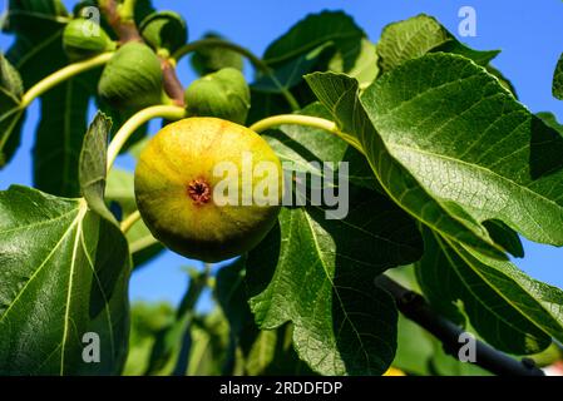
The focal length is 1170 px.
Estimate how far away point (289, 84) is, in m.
0.592
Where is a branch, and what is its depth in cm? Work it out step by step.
Location: (453, 332)
Opposite edges: (375, 281), (543, 375)
Size in the image = √((543 - 375)² + (375 - 281)²) = 193 px
Physical size ≈ 8.5 cm
Depth = focal length × physical size / size in the image = 1170 × 8.5 / 193 = 51.5 cm
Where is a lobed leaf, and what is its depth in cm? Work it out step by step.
Location: (334, 283)
Opposite edges: (319, 372), (363, 191)
Size in the image = √((363 - 319)² + (372 - 191)²) = 186 px
Physical size ≈ 7.3 cm
Depth = focal length × physical size / size in the image = 1170 × 7.3 / 186 = 45.9 cm
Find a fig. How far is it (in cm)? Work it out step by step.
Location: (208, 188)
Opposite edges: (138, 161), (277, 213)
Size in the image = √((277 - 138)² + (213 - 161)²) = 148 px
Physical size ≈ 5.2 cm
Depth = focal length × physical size / size in the image = 1170 × 5.2 / 148 = 41.1 cm
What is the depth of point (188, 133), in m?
0.417
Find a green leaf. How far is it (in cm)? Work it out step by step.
Location: (391, 168)
Opposite edges: (311, 75), (497, 256)
Size in the image = √((497 - 311)² + (256 - 75)²) = 260 px
Physical size ≈ 9.0 cm
Depth = focal length × physical size / size in the image = 1170 × 9.0 / 260 = 40.5 cm
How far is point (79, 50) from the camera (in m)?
0.542
